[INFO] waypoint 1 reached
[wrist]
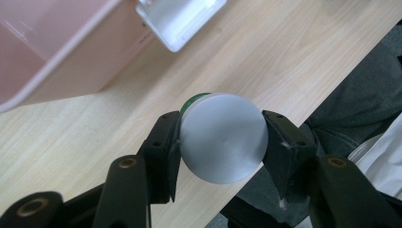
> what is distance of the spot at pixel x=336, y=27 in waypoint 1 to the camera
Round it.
25 centimeters
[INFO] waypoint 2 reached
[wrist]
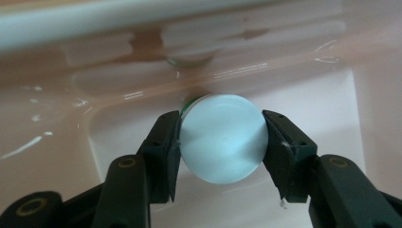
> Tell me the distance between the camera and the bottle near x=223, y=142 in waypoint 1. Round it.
9 centimeters
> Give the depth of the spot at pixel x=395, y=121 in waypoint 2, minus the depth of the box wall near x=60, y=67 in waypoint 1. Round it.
6 centimeters
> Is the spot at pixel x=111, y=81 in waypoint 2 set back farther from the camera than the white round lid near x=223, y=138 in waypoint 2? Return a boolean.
true
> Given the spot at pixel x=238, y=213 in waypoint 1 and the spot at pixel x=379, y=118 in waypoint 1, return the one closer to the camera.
the spot at pixel x=379, y=118 in waypoint 1
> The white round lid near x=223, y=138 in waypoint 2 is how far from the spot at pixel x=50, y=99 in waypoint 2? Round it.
10 centimeters
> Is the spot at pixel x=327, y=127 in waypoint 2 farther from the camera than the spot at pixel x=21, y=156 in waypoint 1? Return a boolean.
false
